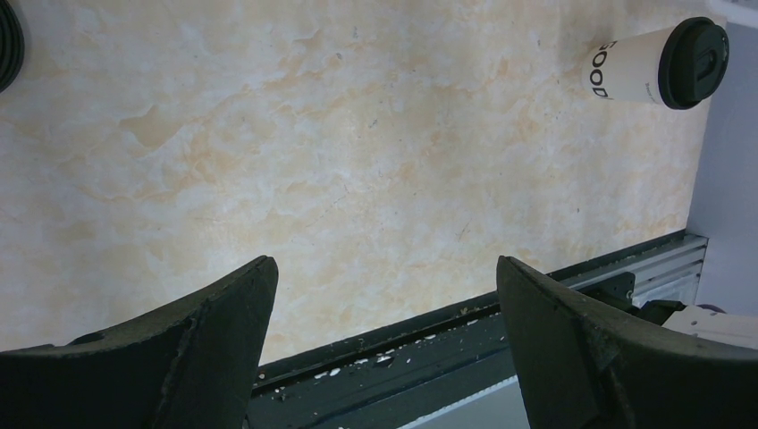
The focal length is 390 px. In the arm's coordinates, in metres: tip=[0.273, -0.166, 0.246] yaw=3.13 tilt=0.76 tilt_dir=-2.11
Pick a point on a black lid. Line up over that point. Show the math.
Black lid: at (695, 49)
Where the gripper would land: (275, 182)
Gap right in the picture: about 0.382 m
Gap up in the picture: about 0.122 m
Picture right, in the arm's axes = (cos(yaw), sin(yaw)) = (cos(3.13), sin(3.13)) = (-1.000, 0.012)
Picture up, in the arm's axes = (-sin(yaw), cos(yaw)) = (-0.012, -1.000)
Move = gap right * picture right + gap up * picture up = 0.382 * (-1.000, 0.012) + 0.122 * (-0.012, -1.000) = (-0.383, -0.117) m
New position = tip + move = (0.273, -0.166) + (-0.383, -0.117) = (-0.110, -0.283) m
Distance to move = sqrt((-0.383)^2 + (-0.117)^2) = 0.400 m
Lined up to begin with (within 0.02 m)? 0.400 >= 0.02, so no
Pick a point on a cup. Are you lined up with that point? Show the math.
Cup: at (661, 67)
Where the gripper would land: (275, 182)
Gap right in the picture: about 0.361 m
Gap up in the picture: about 0.107 m
Picture right, in the arm's axes = (cos(yaw), sin(yaw)) = (cos(3.13), sin(3.13)) = (-1.000, 0.012)
Picture up, in the arm's axes = (-sin(yaw), cos(yaw)) = (-0.012, -1.000)
Move = gap right * picture right + gap up * picture up = 0.361 * (-1.000, 0.012) + 0.107 * (-0.012, -1.000) = (-0.362, -0.103) m
New position = tip + move = (0.273, -0.166) + (-0.362, -0.103) = (-0.089, -0.269) m
Distance to move = sqrt((-0.362)^2 + (-0.103)^2) = 0.376 m
Lined up (within 0.02 m)? 0.376 >= 0.02, so no
